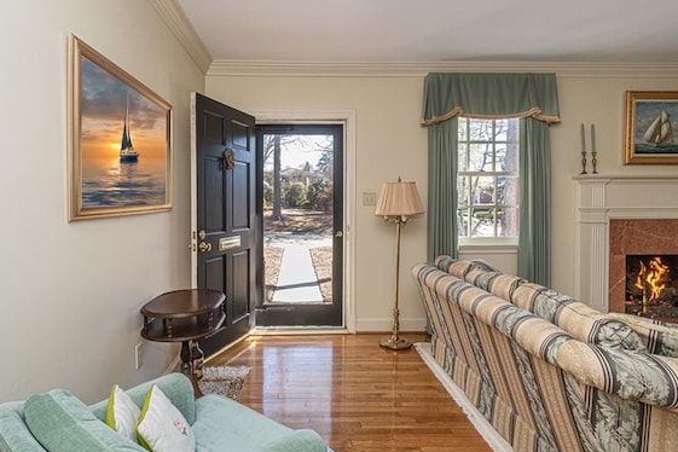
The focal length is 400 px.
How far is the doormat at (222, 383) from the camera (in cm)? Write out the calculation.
Endpoints: (199, 381), (245, 381)
True span ≈ 33.1 cm
Span in the image = 245 - 199 = 46 px
Depth = focal length · true span / span in the image = 400 · 33.1 / 46 = 287.8 cm
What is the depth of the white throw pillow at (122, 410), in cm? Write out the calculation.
Endpoints: (115, 385), (137, 443)
True span ≈ 19.4 cm
Span in the image = √((137 - 115)² + (443 - 385)²) = 62 px
Depth = focal length · true span / span in the image = 400 · 19.4 / 62 = 125.2 cm
